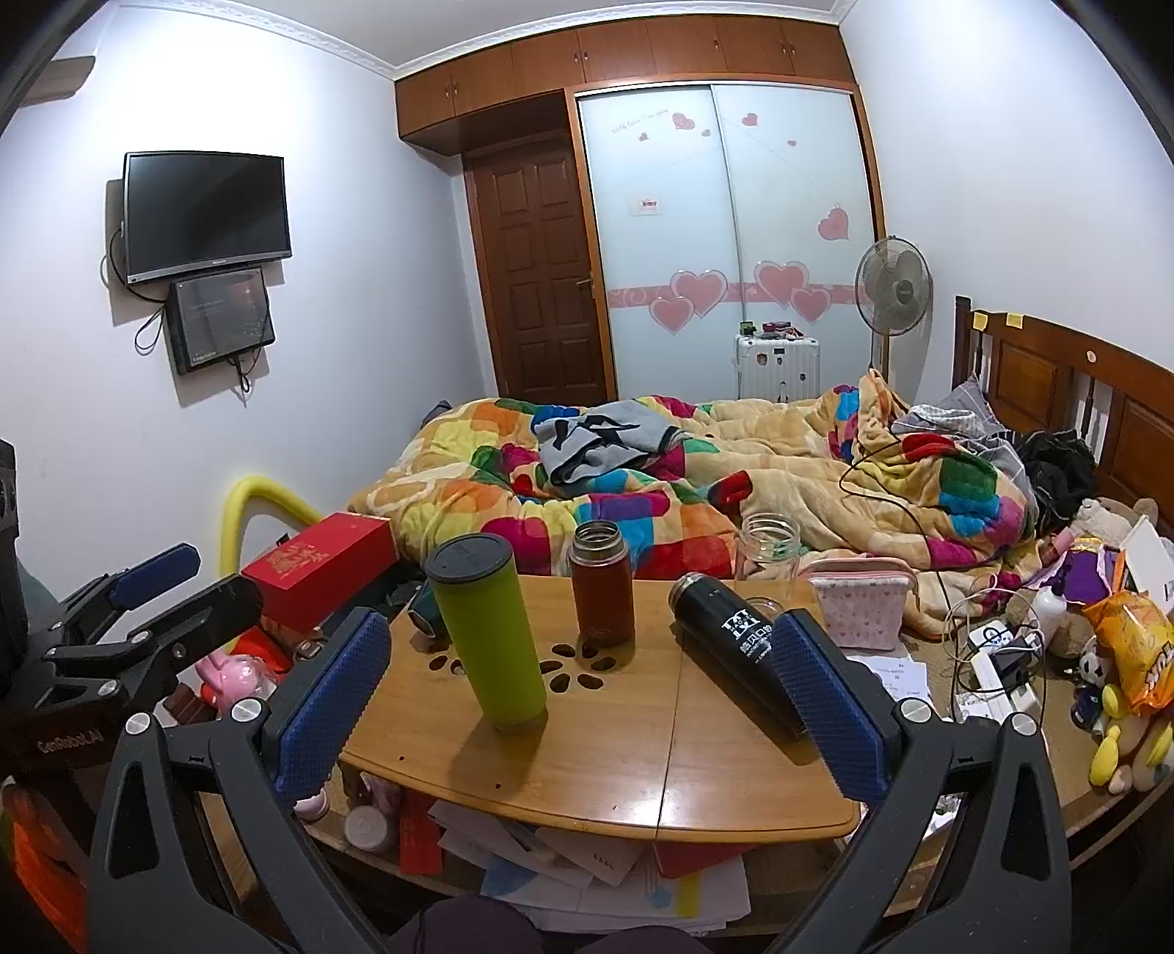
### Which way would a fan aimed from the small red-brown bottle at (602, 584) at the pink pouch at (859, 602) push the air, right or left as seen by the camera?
Right

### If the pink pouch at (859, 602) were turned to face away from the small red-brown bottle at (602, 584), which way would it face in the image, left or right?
Right

